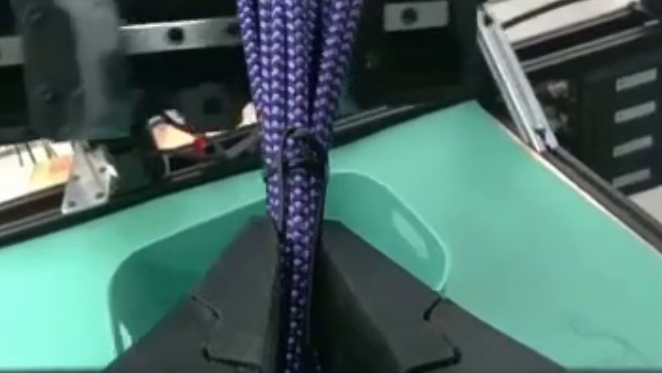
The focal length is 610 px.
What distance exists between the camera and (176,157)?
0.637 metres

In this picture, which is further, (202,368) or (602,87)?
(602,87)

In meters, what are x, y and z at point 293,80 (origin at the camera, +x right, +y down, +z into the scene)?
(-0.006, -0.017, 0.097)

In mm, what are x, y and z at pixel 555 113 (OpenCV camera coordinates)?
(239, -80, 697)

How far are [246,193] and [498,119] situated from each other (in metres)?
0.259

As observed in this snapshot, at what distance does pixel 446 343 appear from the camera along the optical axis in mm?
66

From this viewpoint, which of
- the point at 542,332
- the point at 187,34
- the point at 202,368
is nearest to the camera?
the point at 202,368

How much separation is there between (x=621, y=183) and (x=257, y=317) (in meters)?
0.757

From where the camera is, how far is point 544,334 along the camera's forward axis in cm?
41.5

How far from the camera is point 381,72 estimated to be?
0.214 meters

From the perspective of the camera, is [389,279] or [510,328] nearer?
[389,279]

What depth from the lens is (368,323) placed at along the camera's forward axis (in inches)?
2.79

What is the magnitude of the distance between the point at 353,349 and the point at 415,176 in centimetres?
50.2

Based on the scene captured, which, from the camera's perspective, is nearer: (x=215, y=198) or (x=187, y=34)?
(x=187, y=34)

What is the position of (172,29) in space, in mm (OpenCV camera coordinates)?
(-52, -52, 194)

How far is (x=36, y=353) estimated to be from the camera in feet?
1.533

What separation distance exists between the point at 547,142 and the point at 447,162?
8.7 cm

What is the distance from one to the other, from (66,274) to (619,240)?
452 mm

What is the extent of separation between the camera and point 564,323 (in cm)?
42.0

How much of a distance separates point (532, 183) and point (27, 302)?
447 mm

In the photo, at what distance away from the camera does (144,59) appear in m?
0.200

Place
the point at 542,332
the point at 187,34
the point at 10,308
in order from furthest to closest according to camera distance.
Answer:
the point at 10,308 > the point at 542,332 > the point at 187,34

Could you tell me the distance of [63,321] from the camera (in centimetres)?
49.0
